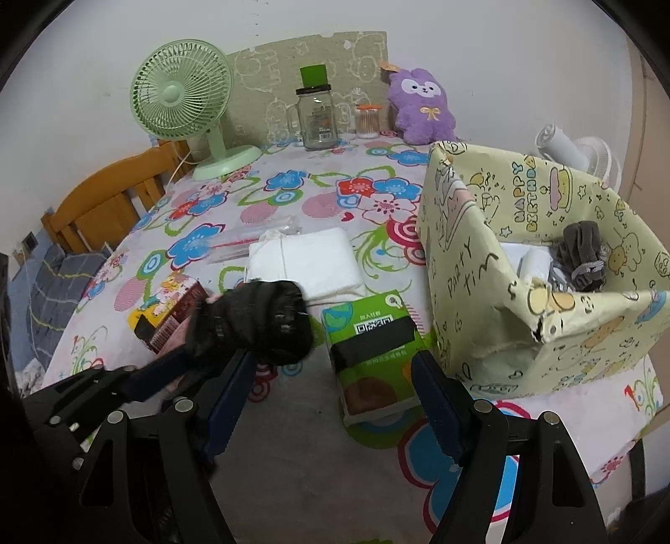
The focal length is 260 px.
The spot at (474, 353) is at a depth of 8.8 cm.
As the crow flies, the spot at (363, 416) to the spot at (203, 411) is 8.2 cm.
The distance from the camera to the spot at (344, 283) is 18.8 cm.
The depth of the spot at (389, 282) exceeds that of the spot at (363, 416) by 8.5 cm.
